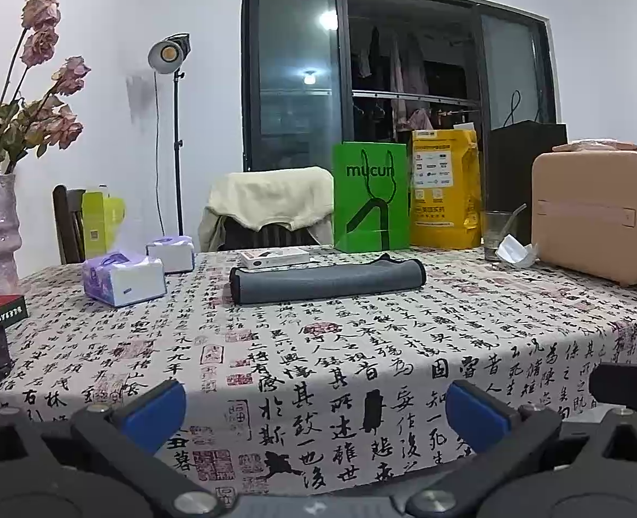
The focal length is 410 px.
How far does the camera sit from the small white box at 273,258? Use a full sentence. Along the camera's viewing axis, the small white box at 273,258 is 833 millimeters out.
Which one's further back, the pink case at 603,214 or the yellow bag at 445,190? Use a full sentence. Between the pink case at 603,214 and the yellow bag at 445,190, the greater distance from the camera belongs to the yellow bag.
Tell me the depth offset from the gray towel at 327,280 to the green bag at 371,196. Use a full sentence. From the viewpoint, the green bag at 371,196 is farther than the gray towel at 327,280 by approximately 389 millimeters.
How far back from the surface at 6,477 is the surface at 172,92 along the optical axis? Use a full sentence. In this image, the surface at 172,92 is behind the surface at 6,477 by roughly 1889 millimeters.
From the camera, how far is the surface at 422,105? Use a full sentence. From where the picture was taken, the surface at 422,105 is about 3413 millimeters away.
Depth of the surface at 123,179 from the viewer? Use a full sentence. In camera coordinates, the surface at 123,179 has a depth of 1717 millimeters.
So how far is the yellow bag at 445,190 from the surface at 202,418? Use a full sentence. The distance separating the yellow bag at 445,190 and the surface at 202,418 is roughly 846 millimeters.
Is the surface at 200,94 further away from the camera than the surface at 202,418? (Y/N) Y.
